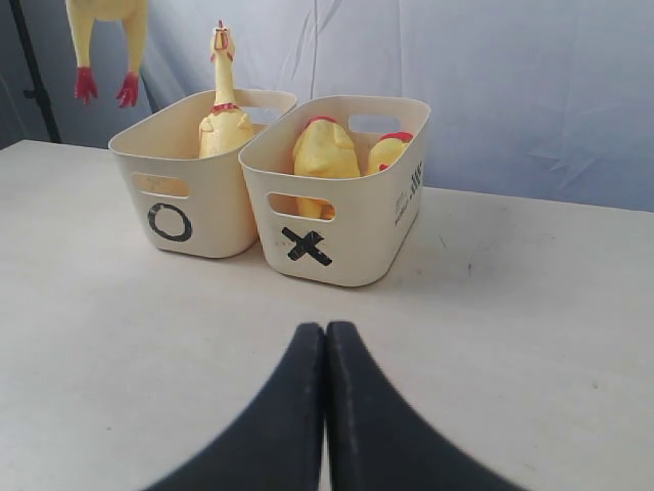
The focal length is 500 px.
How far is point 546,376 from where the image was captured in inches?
17.47

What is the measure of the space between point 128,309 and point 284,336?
19.0 cm

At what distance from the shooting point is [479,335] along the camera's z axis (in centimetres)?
49.3

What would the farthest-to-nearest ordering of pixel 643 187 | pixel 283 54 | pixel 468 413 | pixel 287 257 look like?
pixel 283 54
pixel 643 187
pixel 287 257
pixel 468 413

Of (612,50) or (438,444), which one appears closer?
(438,444)

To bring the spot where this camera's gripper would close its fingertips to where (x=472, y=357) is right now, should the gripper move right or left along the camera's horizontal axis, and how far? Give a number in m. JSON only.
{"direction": "right", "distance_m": 0.137}

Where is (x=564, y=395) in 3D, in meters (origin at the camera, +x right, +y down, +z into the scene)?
(0.201, 0.144, 0.427)

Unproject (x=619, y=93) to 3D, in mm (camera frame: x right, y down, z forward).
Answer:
(400, -176, 690)

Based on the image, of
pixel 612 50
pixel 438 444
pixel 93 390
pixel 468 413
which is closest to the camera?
pixel 438 444

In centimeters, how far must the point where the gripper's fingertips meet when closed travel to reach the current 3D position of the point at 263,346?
39.8

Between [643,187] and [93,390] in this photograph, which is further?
[643,187]

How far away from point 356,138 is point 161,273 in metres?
0.316

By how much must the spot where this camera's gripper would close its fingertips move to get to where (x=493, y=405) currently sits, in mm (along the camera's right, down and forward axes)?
(141, 120, 304)

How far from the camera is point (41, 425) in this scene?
44.4cm

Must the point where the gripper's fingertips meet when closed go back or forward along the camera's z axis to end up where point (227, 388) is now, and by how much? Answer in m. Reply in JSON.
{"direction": "forward", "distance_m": 0.341}

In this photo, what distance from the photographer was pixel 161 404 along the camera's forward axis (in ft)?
1.485

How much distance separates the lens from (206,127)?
63.3 cm

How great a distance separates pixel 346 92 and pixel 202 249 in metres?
0.398

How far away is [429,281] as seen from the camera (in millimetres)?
567

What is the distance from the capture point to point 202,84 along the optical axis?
3.318 ft

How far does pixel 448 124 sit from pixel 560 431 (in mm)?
529

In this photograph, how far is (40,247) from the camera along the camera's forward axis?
69.9 centimetres

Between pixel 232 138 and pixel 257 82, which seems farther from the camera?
pixel 257 82

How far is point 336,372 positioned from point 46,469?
423mm

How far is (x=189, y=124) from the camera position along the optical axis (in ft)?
2.407

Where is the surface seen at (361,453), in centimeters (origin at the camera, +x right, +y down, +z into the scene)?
(0.5, 3.0, 6.7)

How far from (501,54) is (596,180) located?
240 mm
